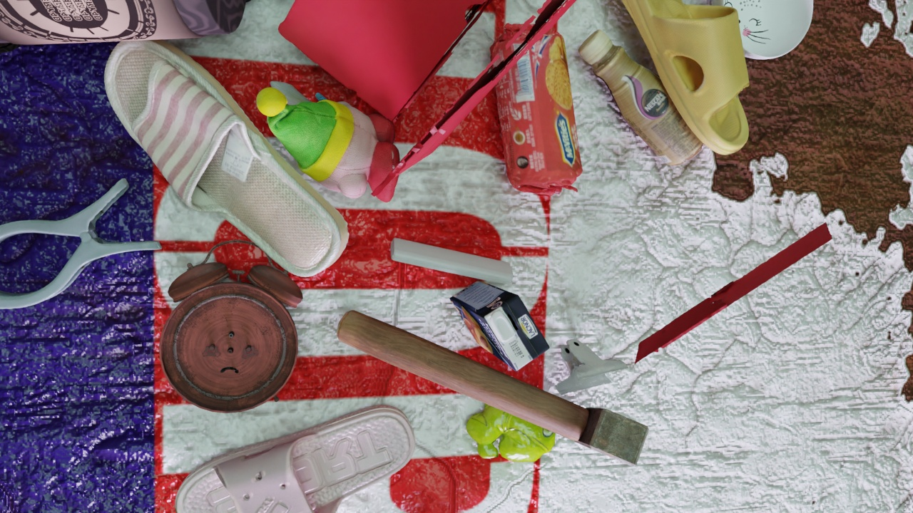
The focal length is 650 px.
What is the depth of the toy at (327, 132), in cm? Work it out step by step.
Edge pixels: (257, 107), (399, 159)
Real span across the line of sight: about 13.9 cm
Span in pixels = sqrt((399 - 257)^2 + (159 - 107)^2) = 151 px
Depth = focal length * real span / span in pixels = 650 * 13.9 / 151 = 59.8 cm
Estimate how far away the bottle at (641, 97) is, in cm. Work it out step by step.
Edge pixels: (594, 31), (687, 163)
Real span across the line of sight: about 17.2 cm
Span in pixels = sqrt((687 - 594)^2 + (163 - 31)^2) = 161 px
Depth = focal length * real span / span in pixels = 650 * 17.2 / 161 = 69.4 cm
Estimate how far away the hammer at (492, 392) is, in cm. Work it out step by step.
Edge pixels: (339, 325), (642, 445)
Real span across the line of sight: about 31.9 cm
Span in pixels = sqrt((642 - 339)^2 + (445 - 325)^2) = 326 px
Depth = focal length * real span / span in pixels = 650 * 31.9 / 326 = 63.6 cm
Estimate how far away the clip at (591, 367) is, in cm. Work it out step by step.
Edge pixels: (556, 388), (628, 365)
Real span across the line of sight: about 8.2 cm
Span in pixels = sqrt((628 - 556)^2 + (388 - 365)^2) = 76 px
Depth = focal length * real span / span in pixels = 650 * 8.2 / 76 = 70.1 cm
